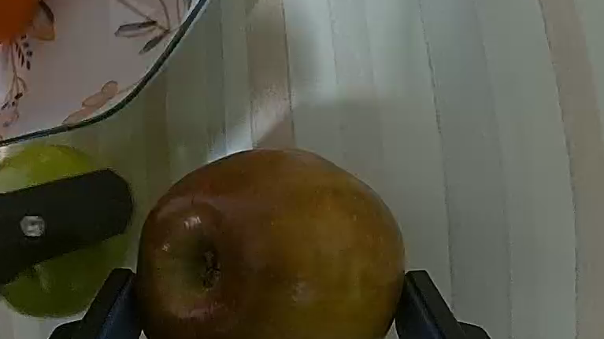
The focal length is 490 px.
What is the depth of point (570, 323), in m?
0.115
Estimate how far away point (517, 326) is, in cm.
12.1
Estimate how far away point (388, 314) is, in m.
0.101
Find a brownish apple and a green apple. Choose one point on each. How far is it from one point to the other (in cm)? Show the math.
Brownish apple: at (268, 284), depth ≈ 8.9 cm
Green apple: at (58, 287), depth ≈ 12.9 cm
Difference across the image ≈ 6.3 cm
Depth difference = 12.9 - 8.9 = 4.0 cm
Distance = √(difference across the image² + depth difference²) = √(6.3² + 4.0²) = 7.5 cm
